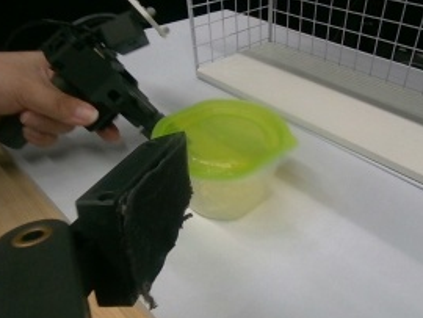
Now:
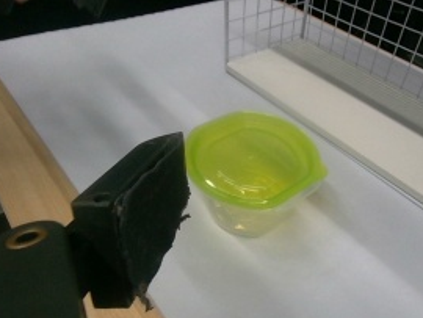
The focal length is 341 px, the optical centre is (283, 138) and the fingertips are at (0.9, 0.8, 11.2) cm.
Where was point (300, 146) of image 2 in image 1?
[270, 125]
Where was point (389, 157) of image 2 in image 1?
[363, 134]
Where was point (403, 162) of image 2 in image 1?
[377, 137]
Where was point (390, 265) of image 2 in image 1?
[373, 231]
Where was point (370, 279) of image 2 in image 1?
[354, 246]
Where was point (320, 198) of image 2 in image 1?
[297, 177]
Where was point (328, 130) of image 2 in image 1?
[301, 117]
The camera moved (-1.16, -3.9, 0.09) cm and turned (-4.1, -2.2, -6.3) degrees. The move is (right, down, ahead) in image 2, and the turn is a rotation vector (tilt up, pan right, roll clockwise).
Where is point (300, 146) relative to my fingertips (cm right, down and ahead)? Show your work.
Match in image 1: (270, 125)
Lens distortion: small
With the camera's turn undone = (270, 125) rotated by (4.1, 2.2, 6.3) degrees = (286, 100)
Shift in y = 100 - 146 = -46 px
Pixels from centre = 100 - 138 = -38 px
Depth = (focal length * move down - pixels from centre * move ahead) / shift = (341 * (-3.9) - (-38) * 0.09) / (-46) = (-1329.9 - (-3.42)) / (-46) = -1326.48 / (-46) = 28.8 cm
Right of the camera = (x - centre x) * depth / focal length = (300 - 283) * 28.8 / 341 = 1.4 cm
Down from the camera = (y - centre y) * depth / focal length = (146 - 138) * 28.8 / 341 = 0.7 cm
Offset = (right, down, depth) - fingertips = (1.4, 0.7, 28.8) - (0.9, 0.8, 11.2) = (0.5, -0.1, 17.6) cm
Between the fingers? no
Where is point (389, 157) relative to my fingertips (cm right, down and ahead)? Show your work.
Match in image 1: (363, 134)
Lens distortion: small
With the camera's turn undone = (363, 134) rotated by (4.1, 2.2, 6.3) degrees = (378, 119)
Shift in y = 119 - 157 = -38 px
Pixels from centre = 119 - 138 = -19 px
Depth = (focal length * move down - pixels from centre * move ahead) / shift = (341 * (-3.9) - (-19) * 0.09) / (-38) = (-1329.9 - (-1.71)) / (-38) = -1328.19 / (-38) = 35.0 cm
Right of the camera = (x - centre x) * depth / focal length = (389 - 283) * 35.0 / 341 = 10.9 cm
Down from the camera = (y - centre y) * depth / focal length = (157 - 138) * 35.0 / 341 = 2.0 cm
Offset = (right, down, depth) - fingertips = (10.9, 2.0, 35.0) - (0.9, 0.8, 11.2) = (10.0, 1.2, 23.8) cm
Between the fingers? no
